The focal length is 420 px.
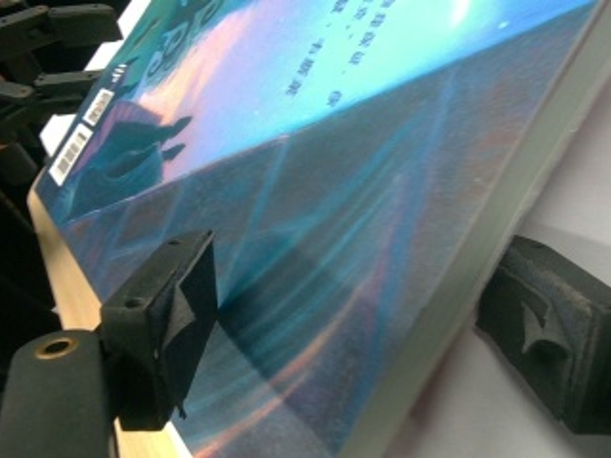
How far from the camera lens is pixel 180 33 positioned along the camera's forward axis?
0.214 meters

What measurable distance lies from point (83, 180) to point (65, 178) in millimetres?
21

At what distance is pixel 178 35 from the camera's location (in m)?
0.215

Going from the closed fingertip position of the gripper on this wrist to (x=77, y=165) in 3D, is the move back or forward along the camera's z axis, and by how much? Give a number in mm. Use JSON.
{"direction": "forward", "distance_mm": 114}

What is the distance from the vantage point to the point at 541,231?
11.1 centimetres

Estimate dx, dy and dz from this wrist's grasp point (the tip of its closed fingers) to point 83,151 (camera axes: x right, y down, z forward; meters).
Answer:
(-0.132, -0.049, 0.115)

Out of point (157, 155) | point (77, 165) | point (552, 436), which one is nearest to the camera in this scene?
point (552, 436)

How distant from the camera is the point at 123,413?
7.2 centimetres

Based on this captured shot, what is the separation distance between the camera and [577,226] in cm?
10.6

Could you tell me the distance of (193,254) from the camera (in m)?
0.087

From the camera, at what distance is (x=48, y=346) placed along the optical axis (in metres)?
0.067

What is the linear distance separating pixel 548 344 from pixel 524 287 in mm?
11

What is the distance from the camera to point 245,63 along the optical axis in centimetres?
17.1

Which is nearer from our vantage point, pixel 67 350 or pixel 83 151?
pixel 67 350

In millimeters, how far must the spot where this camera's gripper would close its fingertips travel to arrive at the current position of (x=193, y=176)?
78

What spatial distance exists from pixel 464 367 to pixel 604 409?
0.145 ft

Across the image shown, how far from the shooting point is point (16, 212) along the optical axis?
385 mm

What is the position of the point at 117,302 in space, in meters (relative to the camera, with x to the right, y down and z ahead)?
(-0.032, 0.012, 0.070)

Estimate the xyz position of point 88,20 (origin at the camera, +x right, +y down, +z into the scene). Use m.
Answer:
(-0.147, -0.142, 0.280)

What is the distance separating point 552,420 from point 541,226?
5.1 cm

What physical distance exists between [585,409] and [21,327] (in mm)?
462

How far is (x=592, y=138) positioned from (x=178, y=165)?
0.144m

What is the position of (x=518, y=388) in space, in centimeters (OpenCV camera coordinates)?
(5.2, 3.9, 10.0)

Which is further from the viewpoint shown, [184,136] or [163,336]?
[184,136]

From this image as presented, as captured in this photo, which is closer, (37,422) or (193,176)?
(37,422)

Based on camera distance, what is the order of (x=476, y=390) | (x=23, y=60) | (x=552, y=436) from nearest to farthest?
(x=552, y=436) < (x=476, y=390) < (x=23, y=60)

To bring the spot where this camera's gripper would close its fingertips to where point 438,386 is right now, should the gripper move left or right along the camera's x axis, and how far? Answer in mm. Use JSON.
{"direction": "right", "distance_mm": 26}
